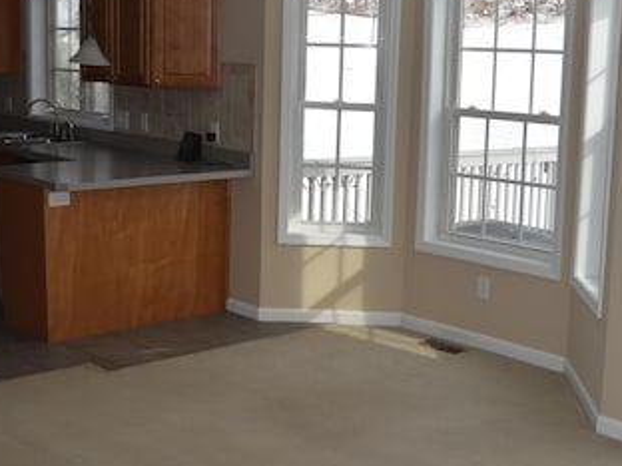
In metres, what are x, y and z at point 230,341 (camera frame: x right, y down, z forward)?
(-0.46, 0.62, 5.91)

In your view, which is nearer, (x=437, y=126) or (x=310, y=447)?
(x=310, y=447)

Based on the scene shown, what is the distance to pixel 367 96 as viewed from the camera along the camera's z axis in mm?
6145

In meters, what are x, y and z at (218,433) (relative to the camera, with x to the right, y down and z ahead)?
(-0.40, 0.88, 4.53)

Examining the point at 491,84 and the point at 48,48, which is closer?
the point at 491,84

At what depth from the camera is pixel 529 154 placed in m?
5.55

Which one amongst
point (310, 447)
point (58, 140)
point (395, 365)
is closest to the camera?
point (310, 447)

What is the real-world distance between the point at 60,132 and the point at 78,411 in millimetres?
3592

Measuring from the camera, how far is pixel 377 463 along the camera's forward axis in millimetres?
4228

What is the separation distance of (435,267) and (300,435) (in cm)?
184

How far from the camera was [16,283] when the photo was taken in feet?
19.7

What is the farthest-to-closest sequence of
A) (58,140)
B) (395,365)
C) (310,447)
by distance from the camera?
1. (58,140)
2. (395,365)
3. (310,447)

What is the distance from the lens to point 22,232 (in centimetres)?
589

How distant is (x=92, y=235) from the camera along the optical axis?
5.90m

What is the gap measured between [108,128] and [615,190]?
427cm

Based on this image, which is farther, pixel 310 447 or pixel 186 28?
pixel 186 28

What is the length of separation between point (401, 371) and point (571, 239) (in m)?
1.12

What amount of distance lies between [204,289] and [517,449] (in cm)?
267

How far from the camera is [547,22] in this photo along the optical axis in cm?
538

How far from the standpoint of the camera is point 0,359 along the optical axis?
217 inches

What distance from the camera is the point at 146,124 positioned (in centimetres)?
718

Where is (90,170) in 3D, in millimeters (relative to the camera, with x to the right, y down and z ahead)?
(-1271, -364, 6065)

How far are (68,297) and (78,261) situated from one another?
208 millimetres
